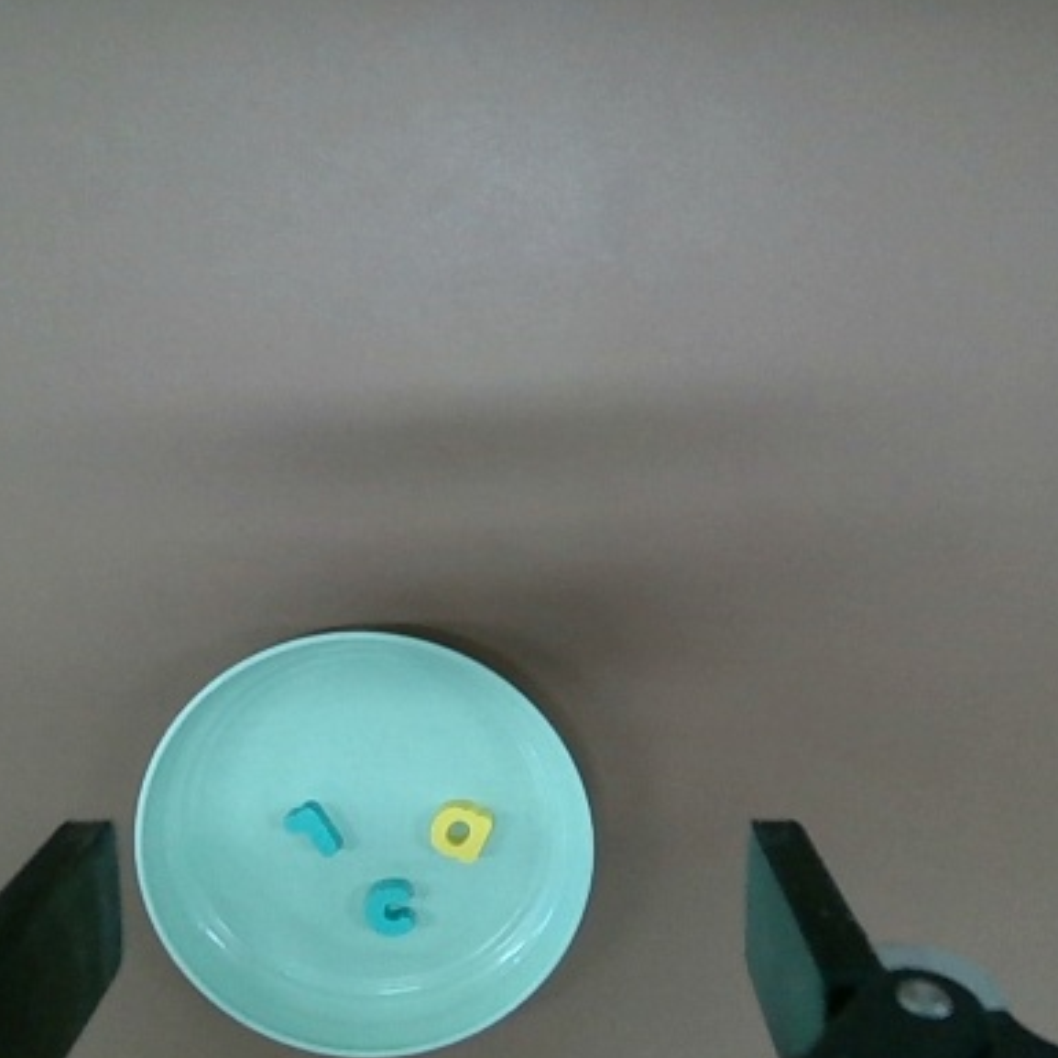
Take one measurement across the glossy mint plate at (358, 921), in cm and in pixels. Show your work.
True size ≈ 19.6 cm
Opposite edges: (138, 845), (592, 845)
Apparent size = 592 - 138 = 454 px
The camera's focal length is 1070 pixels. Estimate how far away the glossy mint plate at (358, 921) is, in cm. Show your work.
Depth = focal length * true size / apparent size = 1070 * 19.6 / 454 = 46.2 cm
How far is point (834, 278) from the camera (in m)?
0.449
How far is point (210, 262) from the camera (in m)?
0.448
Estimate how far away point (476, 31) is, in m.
0.435
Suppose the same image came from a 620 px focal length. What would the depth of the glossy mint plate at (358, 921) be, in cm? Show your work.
Depth = focal length * true size / apparent size = 620 * 19.6 / 454 = 26.8 cm
